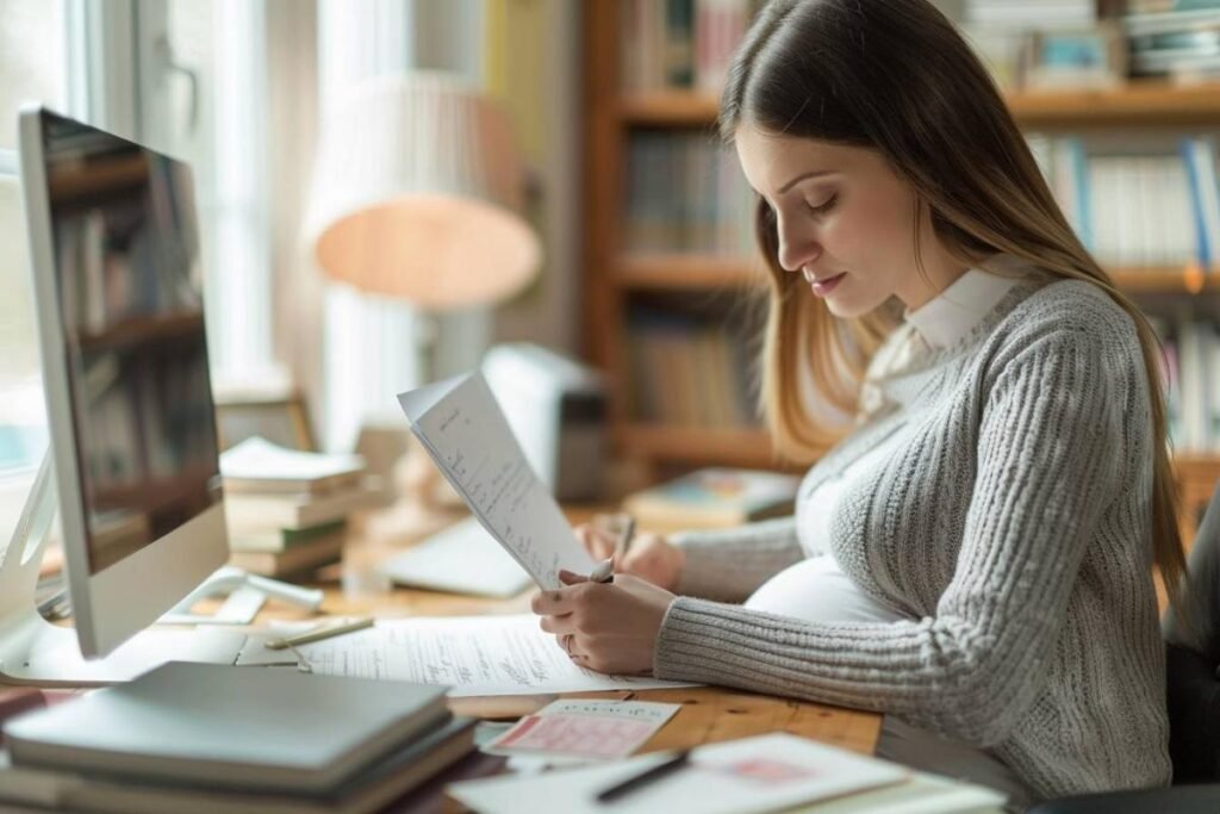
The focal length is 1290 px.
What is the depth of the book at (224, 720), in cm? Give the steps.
Edges: (4, 729), (448, 709)
Actual span parallel to the image plane ≈ 24.9 cm
Span in the image = √((448 − 4)² + (729 − 709)²) = 444 px
Depth = focal length × actual span / span in the image = 1290 × 24.9 / 444 = 72.3 cm
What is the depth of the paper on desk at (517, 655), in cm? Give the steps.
Edges: (299, 650), (689, 685)
Actual span parallel to the image plane ≈ 32.8 cm
Span in the image = √((689 − 299)² + (685 − 650)²) = 392 px
Depth = focal length × actual span / span in the image = 1290 × 32.8 / 392 = 107.9 cm
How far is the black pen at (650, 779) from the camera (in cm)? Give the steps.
Edges: (596, 801), (692, 755)
Actual span parallel to the image plane ≈ 5.9 cm
Span in the image = √((692 − 596)² + (801 − 755)²) = 106 px
Depth = focal length × actual span / span in the image = 1290 × 5.9 / 106 = 71.8 cm
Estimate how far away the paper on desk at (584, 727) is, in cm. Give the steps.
Edges: (486, 749), (680, 707)
Actual span parallel to the image plane ≈ 13.4 cm
Span in the image = √((680 − 486)² + (749 − 707)²) = 198 px
Depth = focal length × actual span / span in the image = 1290 × 13.4 / 198 = 87.3 cm
